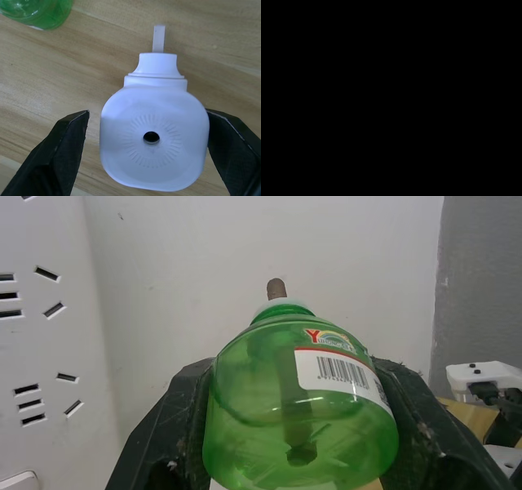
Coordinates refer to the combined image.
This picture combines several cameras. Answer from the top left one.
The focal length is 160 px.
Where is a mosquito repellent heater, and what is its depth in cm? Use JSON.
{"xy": [153, 143], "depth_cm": 8.3}
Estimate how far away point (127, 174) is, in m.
0.08
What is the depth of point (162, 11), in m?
0.11
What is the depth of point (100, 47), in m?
0.12
